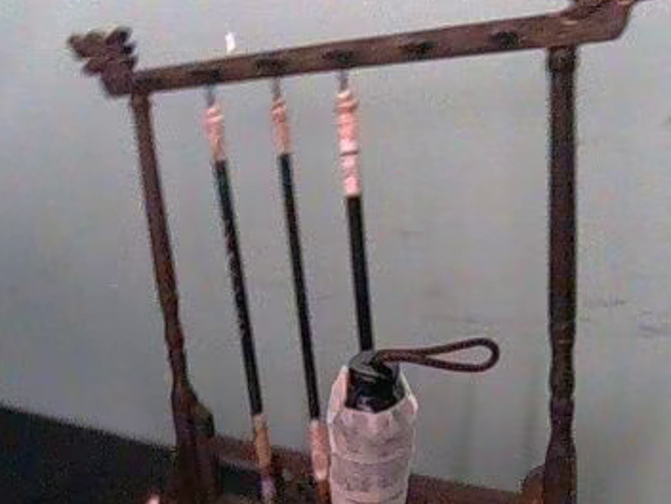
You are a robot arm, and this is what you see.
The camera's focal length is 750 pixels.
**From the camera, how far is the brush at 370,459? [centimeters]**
11.4 cm

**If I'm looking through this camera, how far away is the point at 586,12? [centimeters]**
31.7 cm

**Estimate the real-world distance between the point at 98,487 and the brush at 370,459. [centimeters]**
61.9 cm

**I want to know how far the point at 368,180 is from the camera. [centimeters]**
52.9 cm

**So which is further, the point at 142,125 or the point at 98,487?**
The point at 98,487

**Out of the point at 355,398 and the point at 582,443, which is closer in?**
The point at 355,398

